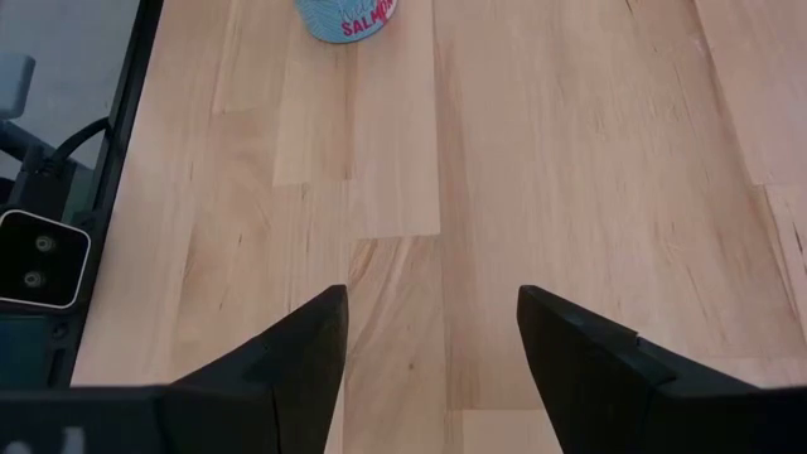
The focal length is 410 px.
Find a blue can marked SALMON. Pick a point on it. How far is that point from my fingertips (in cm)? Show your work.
Where the fingertips would meet: at (441, 299), depth ≈ 10.9 cm
Blue can marked SALMON: at (343, 20), depth ≈ 23.4 cm
Ahead = object depth - fingertip depth = 23.4 - 10.9 = 12.5 cm
Right of the fingertips ≈ -4.4 cm
Down from the fingertips ≈ -13.9 cm
Distance = √(ahead² + right² + down²) = √(12.5² + (-4.4)² + (-13.9)²) = 19.2 cm
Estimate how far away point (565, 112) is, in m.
0.207
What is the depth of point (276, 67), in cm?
25.3
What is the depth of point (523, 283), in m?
0.183
